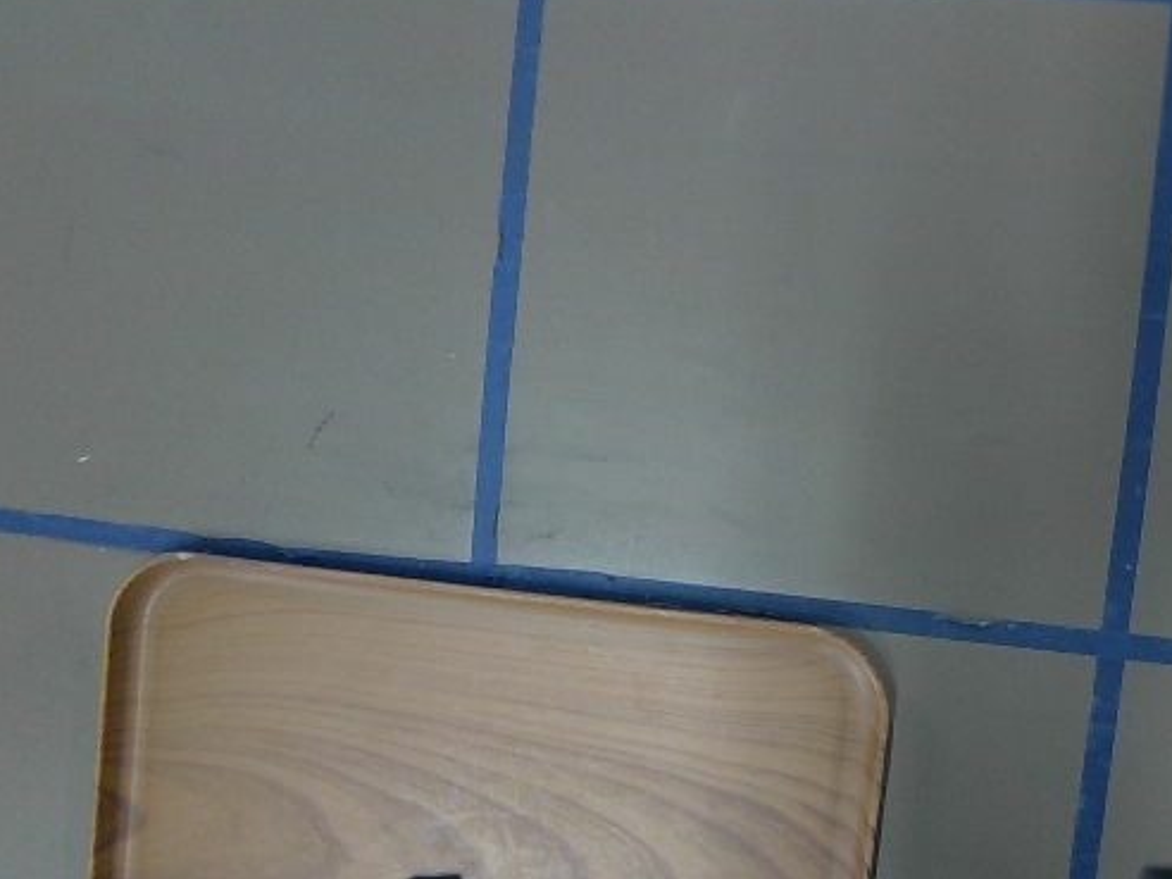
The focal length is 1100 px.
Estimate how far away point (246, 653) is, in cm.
44.9
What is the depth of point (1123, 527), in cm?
41.6
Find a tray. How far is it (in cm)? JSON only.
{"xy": [646, 784], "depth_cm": 43.6}
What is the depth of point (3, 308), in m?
0.454
